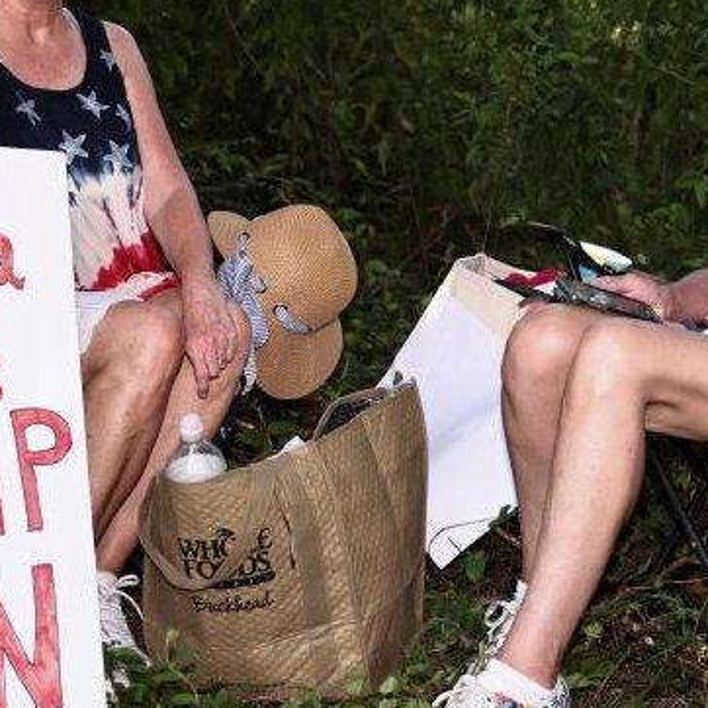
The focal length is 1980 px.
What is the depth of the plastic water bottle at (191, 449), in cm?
346.1
